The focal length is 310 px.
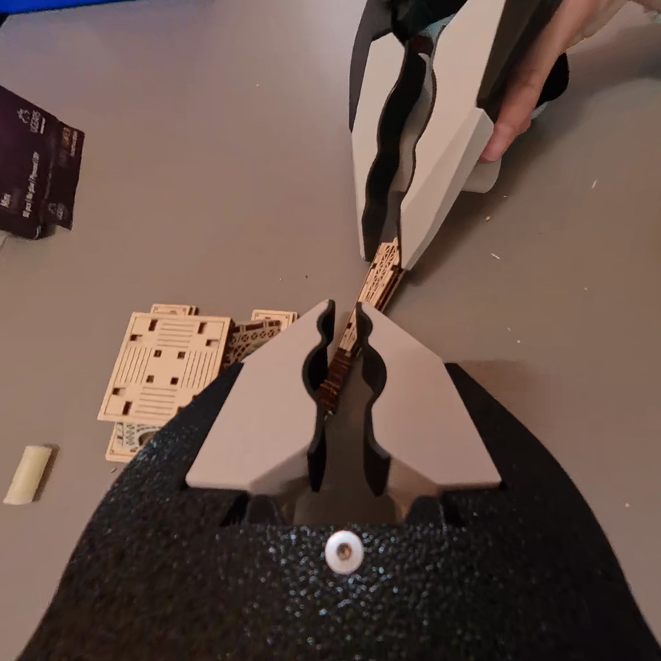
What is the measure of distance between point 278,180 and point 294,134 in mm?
41

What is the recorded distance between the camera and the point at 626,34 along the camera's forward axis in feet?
0.720

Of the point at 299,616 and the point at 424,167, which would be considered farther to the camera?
the point at 424,167

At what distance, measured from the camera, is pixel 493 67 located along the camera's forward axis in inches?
4.33

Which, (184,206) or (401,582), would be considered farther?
(184,206)

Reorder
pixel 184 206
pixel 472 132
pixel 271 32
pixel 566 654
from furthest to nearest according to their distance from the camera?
pixel 271 32, pixel 184 206, pixel 472 132, pixel 566 654

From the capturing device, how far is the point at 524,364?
15.1 centimetres

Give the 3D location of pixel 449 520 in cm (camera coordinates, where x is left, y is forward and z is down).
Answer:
(-2.3, 5.9, 3.7)

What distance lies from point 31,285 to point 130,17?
0.264m

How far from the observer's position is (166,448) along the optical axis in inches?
2.83

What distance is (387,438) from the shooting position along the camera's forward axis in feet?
0.237

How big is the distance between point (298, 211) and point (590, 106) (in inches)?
8.07

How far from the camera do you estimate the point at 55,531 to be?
0.153 meters

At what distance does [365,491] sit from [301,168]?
198mm

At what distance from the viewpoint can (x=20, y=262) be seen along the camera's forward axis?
0.212 meters

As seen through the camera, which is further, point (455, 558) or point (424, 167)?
point (424, 167)

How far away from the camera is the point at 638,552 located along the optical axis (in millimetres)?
120

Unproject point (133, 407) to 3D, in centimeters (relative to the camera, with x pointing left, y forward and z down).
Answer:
(7.9, 13.1, 3.1)

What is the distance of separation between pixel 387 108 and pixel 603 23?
132 millimetres

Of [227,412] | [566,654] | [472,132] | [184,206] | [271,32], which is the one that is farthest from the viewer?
[271,32]

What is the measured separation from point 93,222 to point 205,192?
76 mm

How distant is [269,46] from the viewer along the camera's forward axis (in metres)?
0.260

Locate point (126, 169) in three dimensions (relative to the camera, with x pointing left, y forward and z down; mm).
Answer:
(141, 230, -112)
